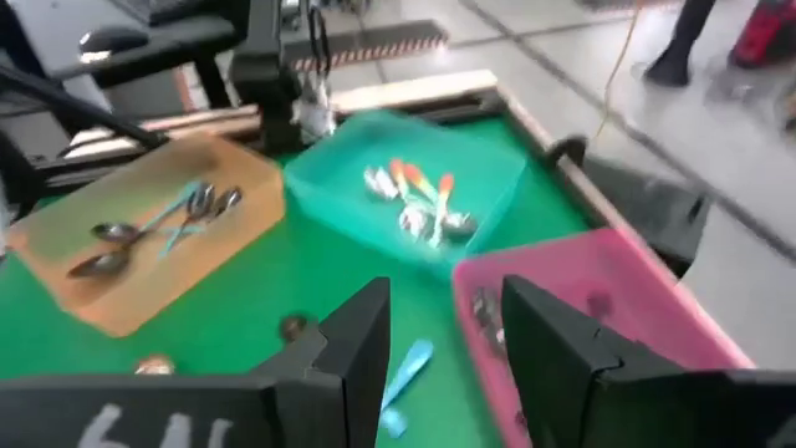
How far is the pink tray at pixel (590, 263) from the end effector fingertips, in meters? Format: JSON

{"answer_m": 0.385}

